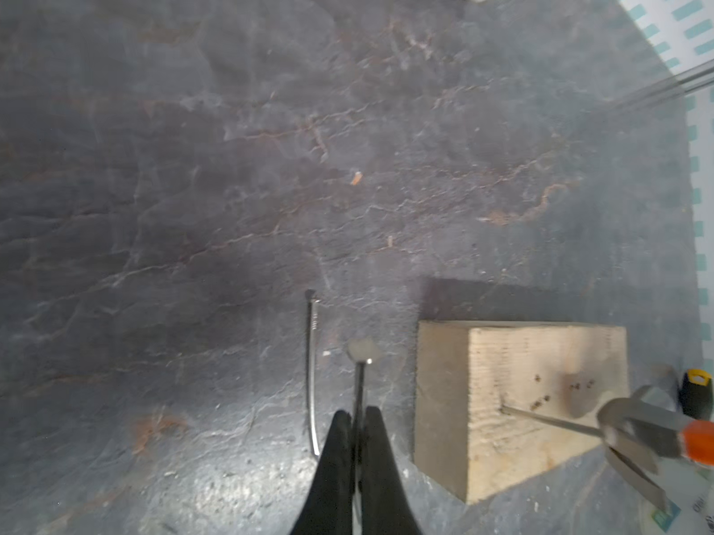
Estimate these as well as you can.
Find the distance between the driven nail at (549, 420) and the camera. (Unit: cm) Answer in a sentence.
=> In camera coordinates, the driven nail at (549, 420) has a depth of 18.1 cm.
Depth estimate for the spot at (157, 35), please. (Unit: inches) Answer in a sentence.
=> The camera sees the spot at (157, 35) at a depth of 4.7 in.
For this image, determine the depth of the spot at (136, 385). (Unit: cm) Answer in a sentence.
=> From the viewpoint of this photo, the spot at (136, 385) is 11.2 cm away.
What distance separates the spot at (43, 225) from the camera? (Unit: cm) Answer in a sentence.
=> The spot at (43, 225) sits 10.1 cm from the camera.
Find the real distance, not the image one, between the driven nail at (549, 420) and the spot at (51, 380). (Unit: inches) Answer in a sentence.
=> The real-world distance between the driven nail at (549, 420) and the spot at (51, 380) is approximately 9.3 in.
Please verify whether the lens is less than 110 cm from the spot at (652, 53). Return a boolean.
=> True
